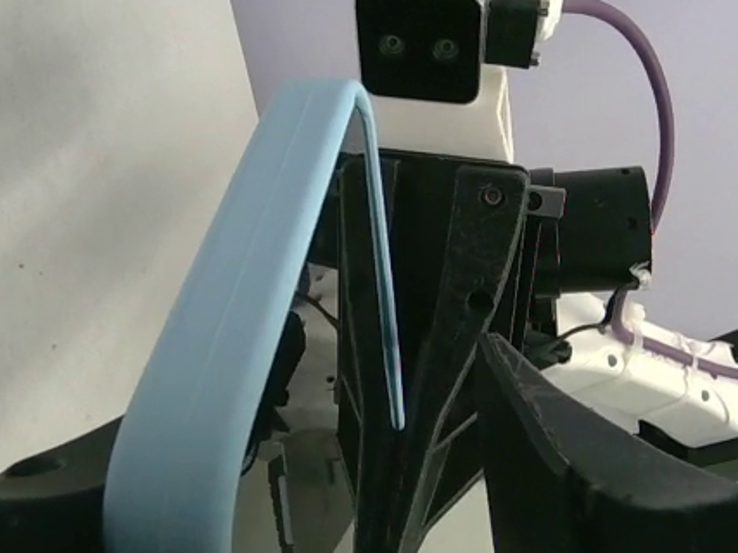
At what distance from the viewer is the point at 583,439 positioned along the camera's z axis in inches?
3.35

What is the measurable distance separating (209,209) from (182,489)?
0.53 metres

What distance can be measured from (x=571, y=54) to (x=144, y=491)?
68.5 cm

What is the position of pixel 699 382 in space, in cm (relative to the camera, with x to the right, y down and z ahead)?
(21.3, 6.9, 42.6)

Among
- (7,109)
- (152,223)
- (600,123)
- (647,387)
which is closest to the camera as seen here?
(7,109)

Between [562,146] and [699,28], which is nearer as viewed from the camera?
[699,28]

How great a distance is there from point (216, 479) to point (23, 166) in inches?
13.79

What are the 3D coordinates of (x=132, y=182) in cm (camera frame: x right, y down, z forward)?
(-15.8, -6.3, 46.3)

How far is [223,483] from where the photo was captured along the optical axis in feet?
0.21

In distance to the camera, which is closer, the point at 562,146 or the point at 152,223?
the point at 152,223

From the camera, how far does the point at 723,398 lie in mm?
433

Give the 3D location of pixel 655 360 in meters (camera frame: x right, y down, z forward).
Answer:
(0.178, 0.052, 0.412)

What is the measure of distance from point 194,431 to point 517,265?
164 millimetres

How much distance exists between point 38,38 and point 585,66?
0.50 m

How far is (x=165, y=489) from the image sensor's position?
6.3cm

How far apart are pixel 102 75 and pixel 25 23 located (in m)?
0.07

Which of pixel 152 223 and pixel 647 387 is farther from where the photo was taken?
pixel 152 223

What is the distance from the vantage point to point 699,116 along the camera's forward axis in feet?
2.24

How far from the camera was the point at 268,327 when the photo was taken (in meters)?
0.07

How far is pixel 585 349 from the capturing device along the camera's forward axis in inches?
15.27

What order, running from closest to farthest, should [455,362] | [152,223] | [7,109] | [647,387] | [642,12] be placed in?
[455,362] → [7,109] → [647,387] → [152,223] → [642,12]

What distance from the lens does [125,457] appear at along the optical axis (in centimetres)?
6.4

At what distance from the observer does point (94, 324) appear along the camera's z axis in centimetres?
41.9
